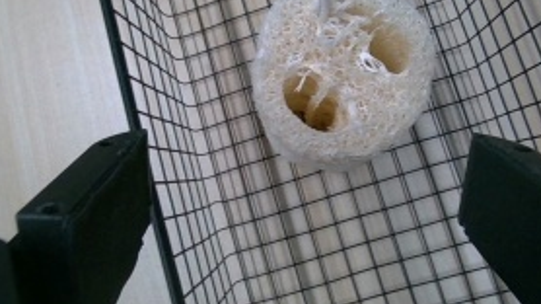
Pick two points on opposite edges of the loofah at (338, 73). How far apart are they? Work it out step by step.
Real span ≈ 5.8 cm
Endpoints: (259, 47), (425, 102)
Span in the image = √((425 − 259)² + (102 − 47)²) = 175 px
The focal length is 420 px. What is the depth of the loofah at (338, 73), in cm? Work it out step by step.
Depth = focal length × real span ÷ span in the image = 420 × 5.8 ÷ 175 = 13.9 cm
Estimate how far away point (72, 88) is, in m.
0.237
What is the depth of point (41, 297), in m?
0.065
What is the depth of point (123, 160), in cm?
8.3
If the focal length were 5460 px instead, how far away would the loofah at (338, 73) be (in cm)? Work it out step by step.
Depth = focal length × real span ÷ span in the image = 5460 × 5.8 ÷ 175 = 181.0 cm
